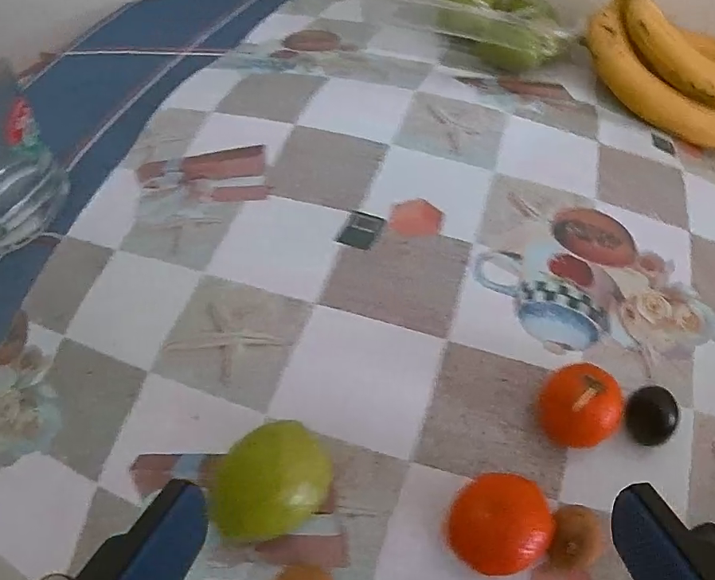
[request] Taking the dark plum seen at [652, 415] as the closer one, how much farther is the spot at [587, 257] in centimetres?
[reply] around 7.4 cm
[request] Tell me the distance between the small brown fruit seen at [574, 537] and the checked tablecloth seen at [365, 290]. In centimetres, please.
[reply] around 15.2 cm
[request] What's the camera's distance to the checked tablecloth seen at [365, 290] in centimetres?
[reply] around 24.7 cm
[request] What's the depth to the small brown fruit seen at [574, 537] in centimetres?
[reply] around 15.4 cm
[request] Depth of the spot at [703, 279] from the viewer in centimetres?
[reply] around 24.2 cm
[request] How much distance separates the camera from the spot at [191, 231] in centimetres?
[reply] around 27.7 cm
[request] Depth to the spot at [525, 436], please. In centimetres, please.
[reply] around 20.1 cm
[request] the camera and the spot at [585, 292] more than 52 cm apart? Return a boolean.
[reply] false
